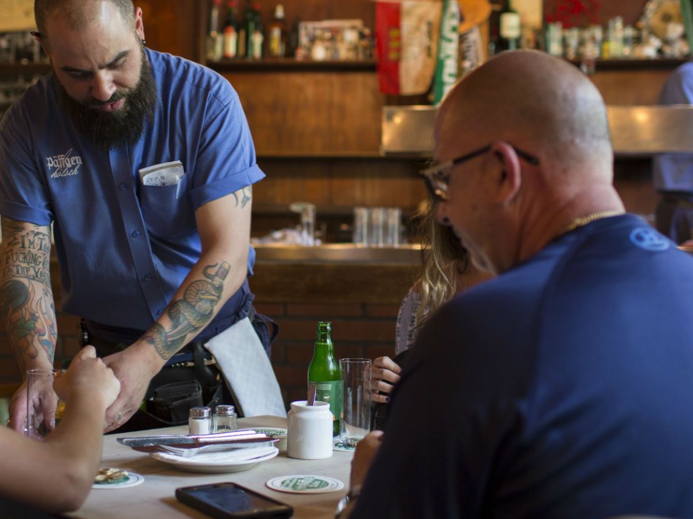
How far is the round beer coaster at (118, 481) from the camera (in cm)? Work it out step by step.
Edges: (92, 486), (143, 477)
Real span parallel to the image plane ≈ 8.6 cm
Span in pixels = √((143 − 92)² + (486 − 477)²) = 52 px
Focal length ≈ 970 px
Depth = focal length × real span / span in pixels = 970 × 8.6 / 52 = 160.4 cm
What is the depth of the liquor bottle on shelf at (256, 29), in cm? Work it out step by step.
Edges: (255, 4), (255, 60)
Real span parallel to the image plane ≈ 37.4 cm
Span in pixels = 60 − 4 = 56 px
Depth = focal length × real span / span in pixels = 970 × 37.4 / 56 = 647.8 cm
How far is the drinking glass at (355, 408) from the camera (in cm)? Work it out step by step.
Edges: (354, 358), (354, 445)
Real span parallel to the image plane ≈ 18.3 cm
Span in pixels = 445 − 358 = 87 px
Depth = focal length × real span / span in pixels = 970 × 18.3 / 87 = 204.0 cm
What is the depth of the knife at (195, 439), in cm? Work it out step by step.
Edges: (125, 445), (267, 434)
Real span parallel to the image plane ≈ 27.2 cm
Span in pixels = √((267 − 125)² + (445 − 434)²) = 142 px
Depth = focal length × real span / span in pixels = 970 × 27.2 / 142 = 185.8 cm
